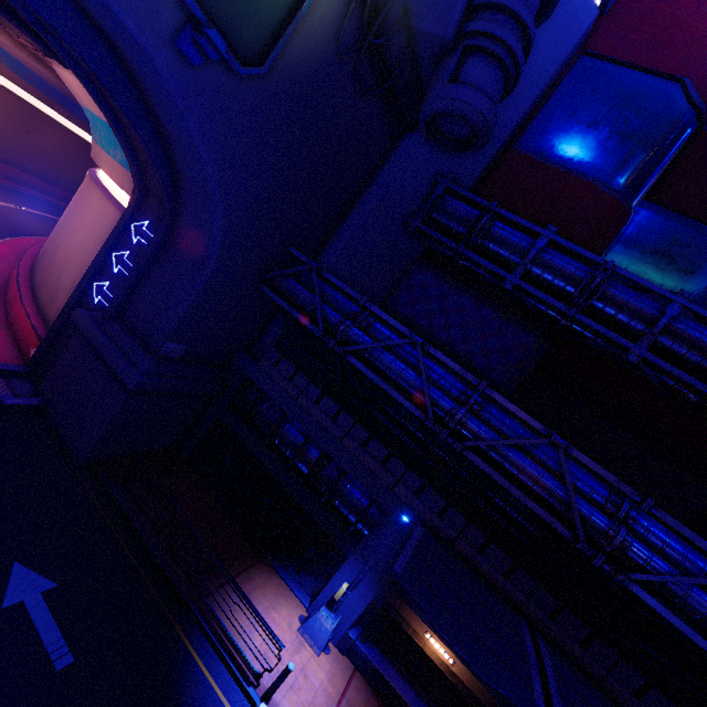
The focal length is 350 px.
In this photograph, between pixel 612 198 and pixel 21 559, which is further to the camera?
pixel 612 198

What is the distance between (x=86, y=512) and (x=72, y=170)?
47.1m

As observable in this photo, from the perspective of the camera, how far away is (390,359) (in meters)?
12.1

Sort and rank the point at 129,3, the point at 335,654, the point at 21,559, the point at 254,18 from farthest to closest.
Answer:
the point at 335,654 > the point at 21,559 > the point at 254,18 > the point at 129,3

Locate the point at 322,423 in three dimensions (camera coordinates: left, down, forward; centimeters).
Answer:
(126, 280, 1409)

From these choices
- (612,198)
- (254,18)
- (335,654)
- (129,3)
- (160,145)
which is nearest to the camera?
(129,3)

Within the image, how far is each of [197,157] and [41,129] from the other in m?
41.8

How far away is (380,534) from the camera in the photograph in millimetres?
12664

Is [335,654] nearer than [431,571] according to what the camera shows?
No

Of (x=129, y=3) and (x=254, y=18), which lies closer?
(x=129, y=3)

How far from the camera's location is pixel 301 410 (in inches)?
568

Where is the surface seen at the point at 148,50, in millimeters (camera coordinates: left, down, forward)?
(4361, -6454, 7523)

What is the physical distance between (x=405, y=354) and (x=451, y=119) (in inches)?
324

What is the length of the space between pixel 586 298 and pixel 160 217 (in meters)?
16.6

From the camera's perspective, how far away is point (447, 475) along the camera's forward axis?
1345 cm

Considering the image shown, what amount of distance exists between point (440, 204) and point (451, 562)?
46.5 ft

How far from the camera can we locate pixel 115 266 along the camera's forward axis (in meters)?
13.9

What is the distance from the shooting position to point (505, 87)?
1216 cm

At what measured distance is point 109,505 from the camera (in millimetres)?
12039

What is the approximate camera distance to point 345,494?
1362 cm

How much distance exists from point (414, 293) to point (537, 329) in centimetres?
595

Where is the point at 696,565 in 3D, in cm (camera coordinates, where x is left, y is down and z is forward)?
(-919, 567, 947)

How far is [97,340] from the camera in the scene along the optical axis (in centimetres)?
1263
